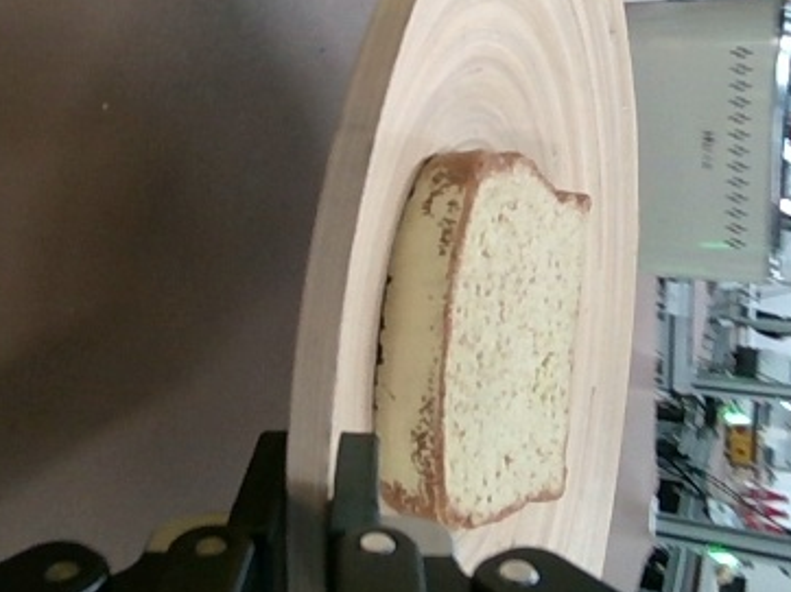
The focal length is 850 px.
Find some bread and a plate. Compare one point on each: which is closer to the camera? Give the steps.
Bread: pixel (503, 370), depth ≈ 23.6 cm
Plate: pixel (503, 79), depth ≈ 26.4 cm
Comparison: 23.6 < 26.4
Closer: bread
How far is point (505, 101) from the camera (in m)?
0.270
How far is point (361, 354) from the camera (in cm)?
19.1
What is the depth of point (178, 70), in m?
0.270
